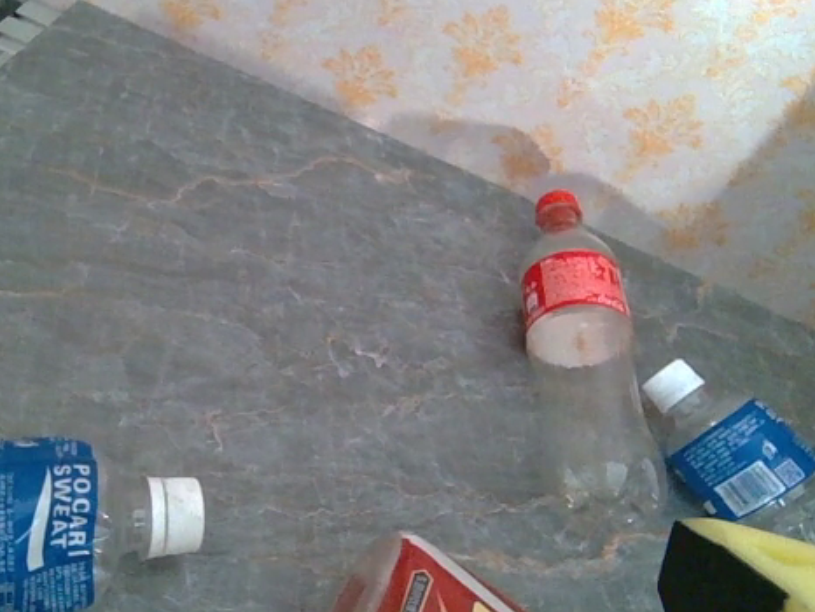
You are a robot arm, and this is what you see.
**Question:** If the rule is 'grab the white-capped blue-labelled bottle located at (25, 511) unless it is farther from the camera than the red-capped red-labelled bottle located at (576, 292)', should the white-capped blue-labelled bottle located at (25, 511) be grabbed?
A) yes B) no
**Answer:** A) yes

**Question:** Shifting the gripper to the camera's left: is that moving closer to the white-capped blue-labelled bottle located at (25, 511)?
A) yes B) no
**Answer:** A) yes

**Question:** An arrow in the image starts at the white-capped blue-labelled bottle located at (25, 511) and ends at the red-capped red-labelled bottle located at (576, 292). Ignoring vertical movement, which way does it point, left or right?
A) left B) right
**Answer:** B) right

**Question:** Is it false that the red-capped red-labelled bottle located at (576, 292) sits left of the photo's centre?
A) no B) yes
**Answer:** B) yes

